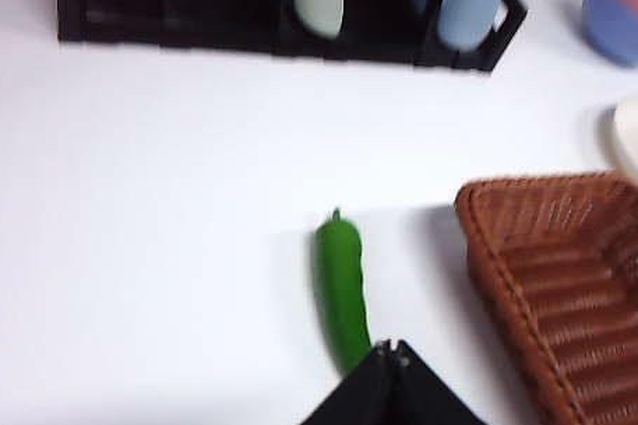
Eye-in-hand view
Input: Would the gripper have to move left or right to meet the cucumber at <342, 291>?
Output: Left
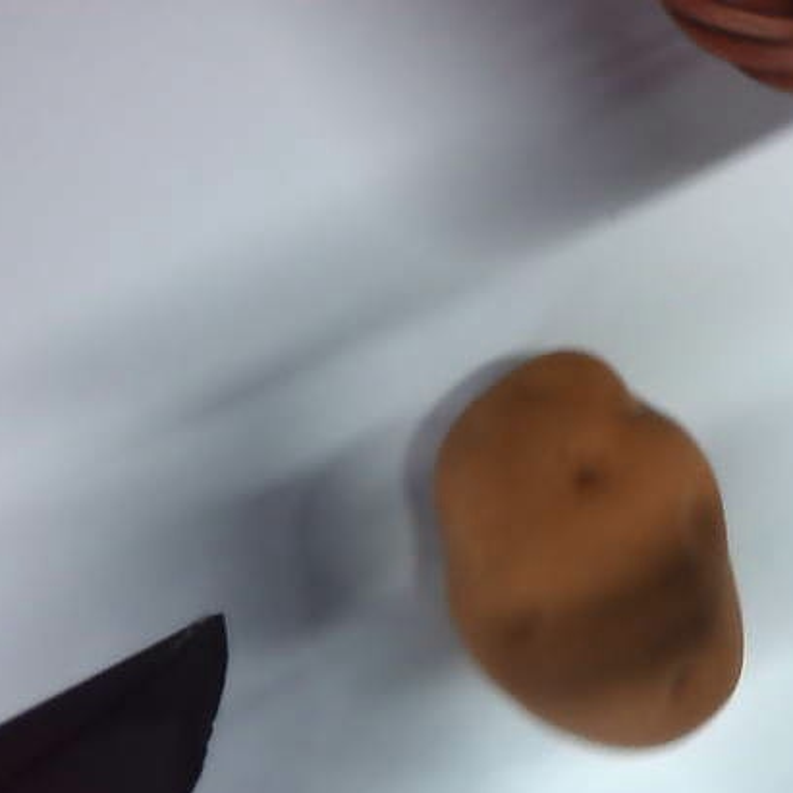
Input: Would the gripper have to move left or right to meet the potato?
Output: Right
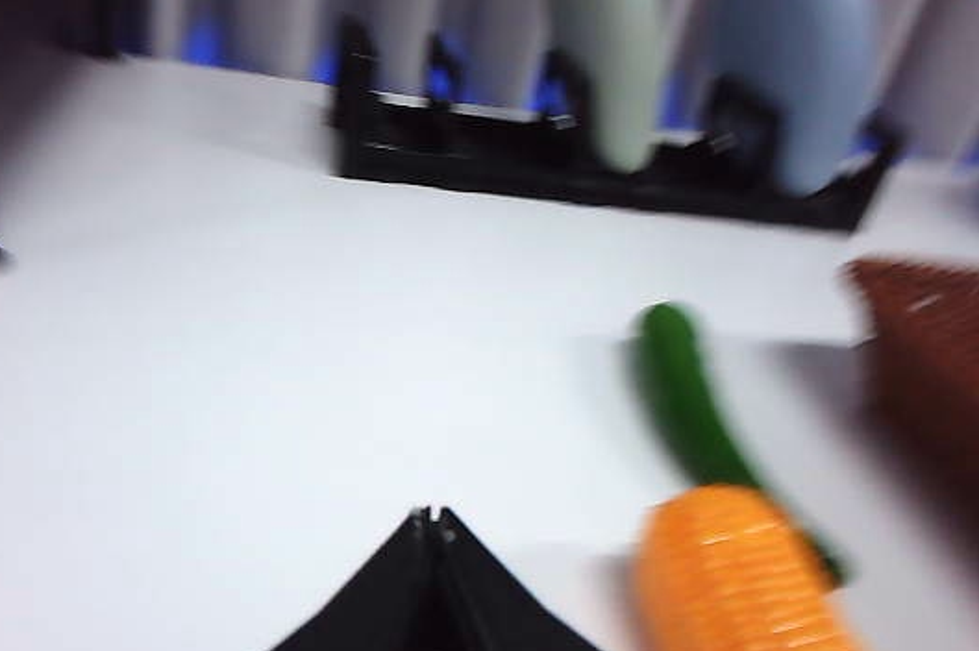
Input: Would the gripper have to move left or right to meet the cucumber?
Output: Right
